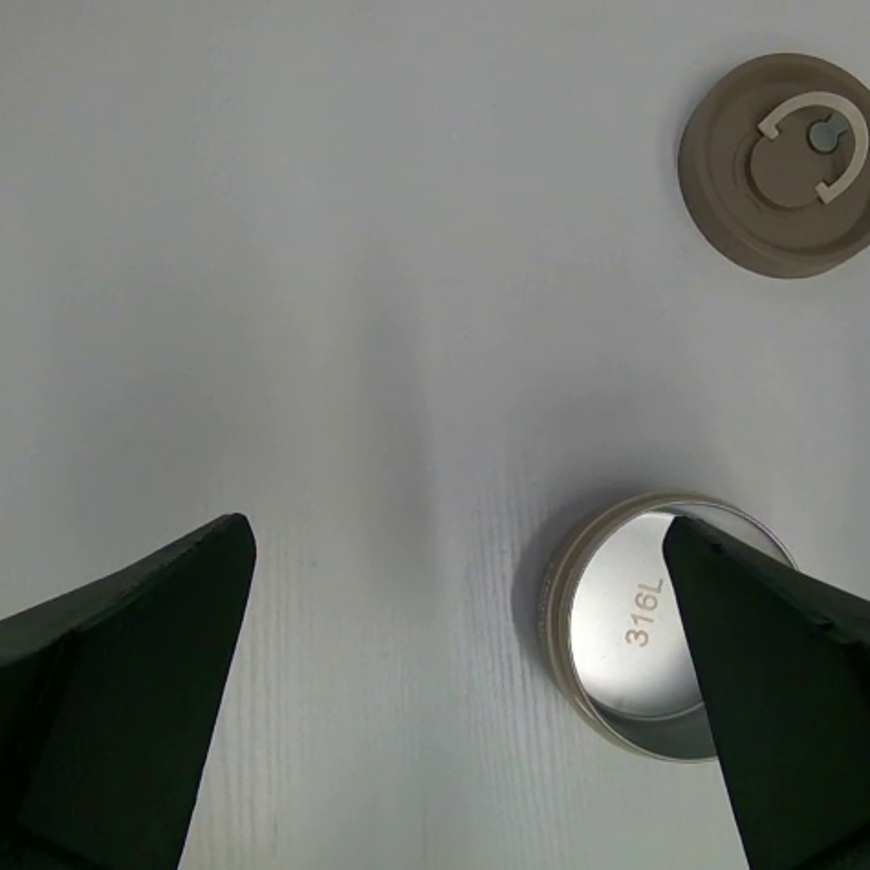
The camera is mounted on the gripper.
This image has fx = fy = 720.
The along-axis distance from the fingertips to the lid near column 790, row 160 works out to 266 mm.
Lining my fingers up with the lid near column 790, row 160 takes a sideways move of 163 mm right.
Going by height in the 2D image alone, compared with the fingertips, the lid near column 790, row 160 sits higher.
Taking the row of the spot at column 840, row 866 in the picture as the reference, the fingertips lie above it.
